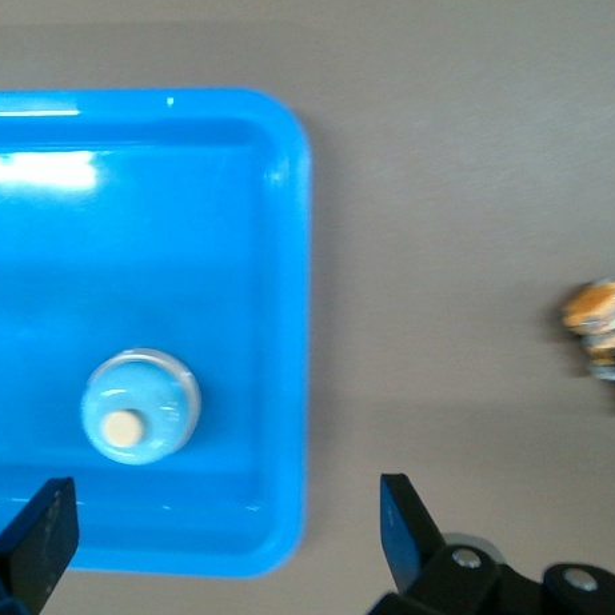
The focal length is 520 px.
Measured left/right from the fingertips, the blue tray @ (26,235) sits 4.8 inches left.
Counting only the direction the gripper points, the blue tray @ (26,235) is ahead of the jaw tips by 5.6 inches.
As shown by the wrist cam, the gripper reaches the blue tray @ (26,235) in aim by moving up.
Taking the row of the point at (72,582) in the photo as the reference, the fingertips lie above it.
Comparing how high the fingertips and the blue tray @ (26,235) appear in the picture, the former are lower.
